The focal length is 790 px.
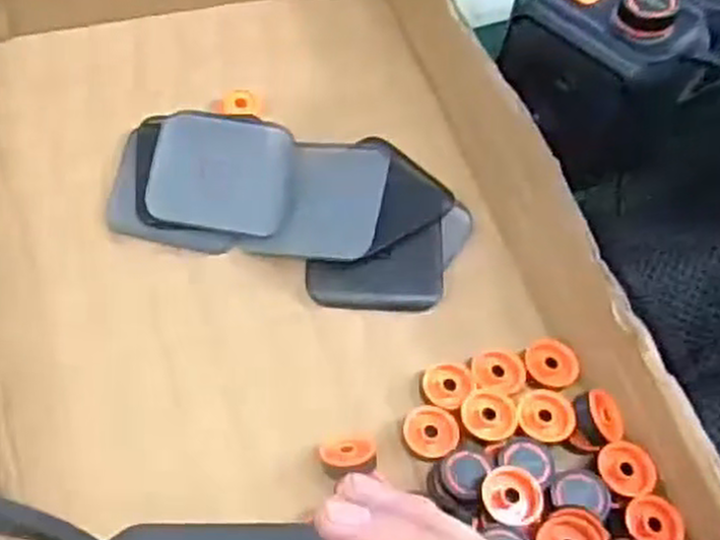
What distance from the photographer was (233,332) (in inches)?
16.47

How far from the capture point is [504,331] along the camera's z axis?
1.437 ft

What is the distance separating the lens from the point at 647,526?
387 mm

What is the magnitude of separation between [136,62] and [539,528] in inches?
13.78

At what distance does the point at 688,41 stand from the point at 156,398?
0.31m

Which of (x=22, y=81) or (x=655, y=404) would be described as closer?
(x=655, y=404)

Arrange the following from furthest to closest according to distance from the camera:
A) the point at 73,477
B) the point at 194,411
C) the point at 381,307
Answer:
1. the point at 381,307
2. the point at 194,411
3. the point at 73,477

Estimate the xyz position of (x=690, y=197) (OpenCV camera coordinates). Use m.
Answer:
(0.151, -0.033, 0.433)

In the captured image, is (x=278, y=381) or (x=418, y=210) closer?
(x=278, y=381)

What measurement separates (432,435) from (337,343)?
67 millimetres

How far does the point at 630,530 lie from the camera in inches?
15.18

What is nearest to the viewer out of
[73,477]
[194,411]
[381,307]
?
[73,477]

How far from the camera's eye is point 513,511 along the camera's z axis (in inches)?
14.55

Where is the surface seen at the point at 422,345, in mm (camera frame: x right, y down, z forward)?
(29, 40, 427)

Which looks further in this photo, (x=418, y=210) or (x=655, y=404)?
(x=418, y=210)

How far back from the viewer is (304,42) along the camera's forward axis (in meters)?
0.53

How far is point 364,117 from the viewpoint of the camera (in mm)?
512

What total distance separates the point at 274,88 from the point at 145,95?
3.27 inches

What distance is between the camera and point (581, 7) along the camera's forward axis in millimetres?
447

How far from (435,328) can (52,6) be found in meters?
0.30

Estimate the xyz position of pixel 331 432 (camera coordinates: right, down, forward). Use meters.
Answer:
(-0.016, 0.082, 0.403)

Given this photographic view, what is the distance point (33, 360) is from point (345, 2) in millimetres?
314

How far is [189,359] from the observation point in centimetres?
40.5
